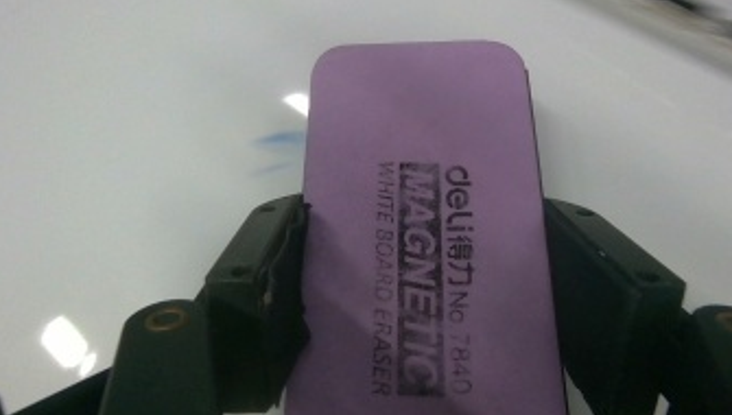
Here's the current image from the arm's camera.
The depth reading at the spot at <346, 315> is 8cm.
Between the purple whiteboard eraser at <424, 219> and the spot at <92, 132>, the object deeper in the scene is the spot at <92, 132>.
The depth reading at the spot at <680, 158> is 13cm.
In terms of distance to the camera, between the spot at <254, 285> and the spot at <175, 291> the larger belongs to the spot at <175, 291>.
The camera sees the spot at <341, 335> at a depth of 8cm.
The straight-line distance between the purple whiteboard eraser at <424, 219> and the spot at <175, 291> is 7cm.
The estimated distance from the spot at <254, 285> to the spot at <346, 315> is 2cm.
